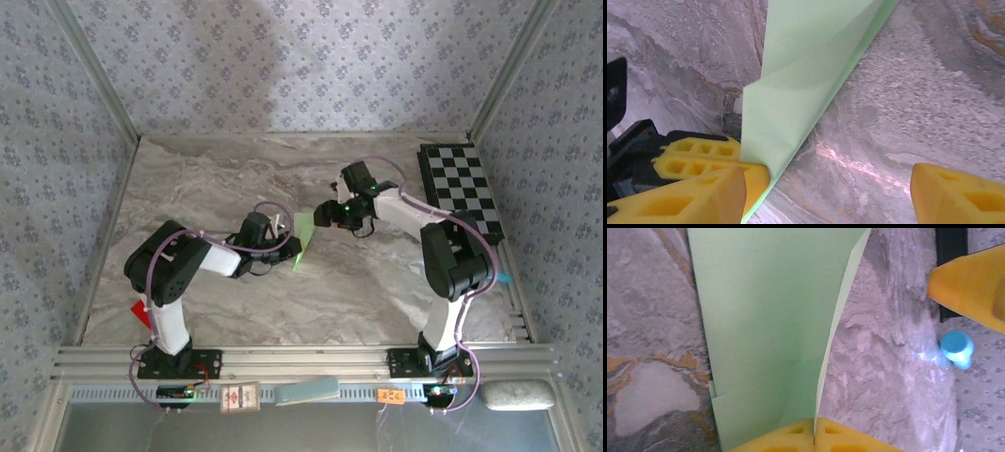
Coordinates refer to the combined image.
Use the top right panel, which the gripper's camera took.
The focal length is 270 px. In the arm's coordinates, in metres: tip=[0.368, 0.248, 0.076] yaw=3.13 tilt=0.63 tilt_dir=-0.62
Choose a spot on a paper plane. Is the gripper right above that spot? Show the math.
Paper plane: at (811, 49)
Where the gripper would land: (883, 132)
Offset right in the picture ≈ -0.044 m
Offset up in the picture ≈ 0.045 m
Picture right, in the arm's axes = (cos(yaw), sin(yaw)) = (cos(3.13), sin(3.13)) = (-1.000, 0.012)
Picture up, in the arm's axes = (-sin(yaw), cos(yaw)) = (-0.012, -1.000)
Move = offset right × picture right + offset up × picture up = -0.044 × (-1.000, 0.012) + 0.045 × (-0.012, -1.000) = (0.043, -0.046) m
New position = tip + move = (0.368, 0.248) + (0.043, -0.046) = (0.411, 0.202) m
Length of the move = √(0.043² + (-0.046)²) = 0.063 m
Lined up (within 0.02 m)? 0.063 ≥ 0.02, so no
